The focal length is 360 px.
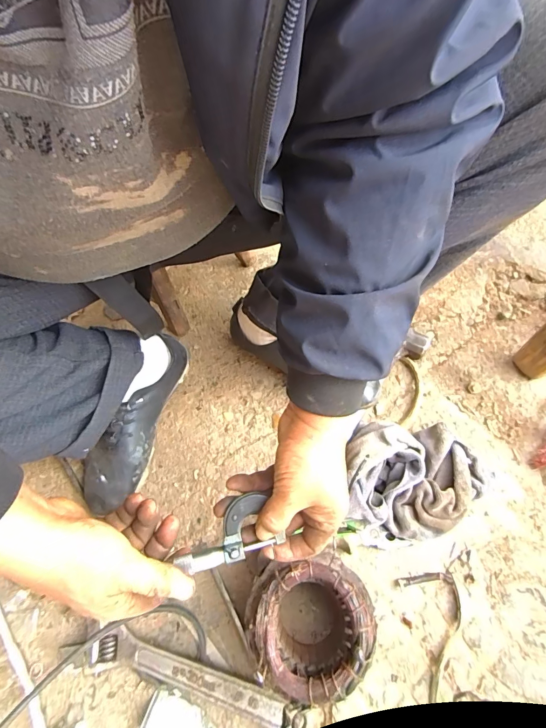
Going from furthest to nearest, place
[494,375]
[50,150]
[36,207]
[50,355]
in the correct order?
[494,375], [50,355], [36,207], [50,150]

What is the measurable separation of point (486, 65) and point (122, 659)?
0.60m

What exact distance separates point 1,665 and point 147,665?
0.18 metres

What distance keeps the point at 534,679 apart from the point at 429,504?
0.20 metres

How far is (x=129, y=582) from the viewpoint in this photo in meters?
0.28

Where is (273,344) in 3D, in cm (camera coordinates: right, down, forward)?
(0.0, -2.8, 52.6)

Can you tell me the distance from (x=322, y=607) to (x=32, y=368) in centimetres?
42.3

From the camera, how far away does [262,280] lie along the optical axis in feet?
1.61

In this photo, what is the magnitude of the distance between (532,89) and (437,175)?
0.09 meters

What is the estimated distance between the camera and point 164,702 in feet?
1.31

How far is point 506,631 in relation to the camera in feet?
1.39

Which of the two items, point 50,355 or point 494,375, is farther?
point 494,375

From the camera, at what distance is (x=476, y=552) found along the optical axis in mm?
467

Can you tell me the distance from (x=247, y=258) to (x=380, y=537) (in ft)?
1.69

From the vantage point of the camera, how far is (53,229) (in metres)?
0.20

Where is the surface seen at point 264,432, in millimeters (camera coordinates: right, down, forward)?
(-12, 104, 554)

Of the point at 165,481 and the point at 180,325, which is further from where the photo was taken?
the point at 180,325

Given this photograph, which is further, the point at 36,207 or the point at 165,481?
the point at 165,481

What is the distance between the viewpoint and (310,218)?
10.00 inches

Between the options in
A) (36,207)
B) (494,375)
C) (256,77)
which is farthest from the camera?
(494,375)

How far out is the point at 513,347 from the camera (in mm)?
616

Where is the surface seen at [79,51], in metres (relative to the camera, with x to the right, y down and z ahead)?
(-0.069, -0.112, 0.131)

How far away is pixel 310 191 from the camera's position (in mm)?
247
